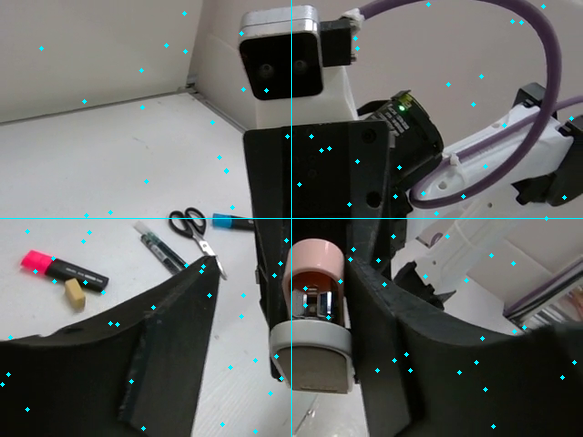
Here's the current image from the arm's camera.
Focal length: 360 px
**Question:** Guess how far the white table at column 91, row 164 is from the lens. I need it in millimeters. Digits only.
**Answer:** 638

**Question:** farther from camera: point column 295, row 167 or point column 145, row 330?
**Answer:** point column 295, row 167

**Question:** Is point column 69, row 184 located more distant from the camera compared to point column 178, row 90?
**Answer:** no

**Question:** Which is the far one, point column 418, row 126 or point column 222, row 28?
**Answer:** point column 222, row 28

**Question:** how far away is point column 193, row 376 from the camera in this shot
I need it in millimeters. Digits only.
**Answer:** 112

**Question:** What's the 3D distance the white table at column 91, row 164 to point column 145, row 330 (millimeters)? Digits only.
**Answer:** 666

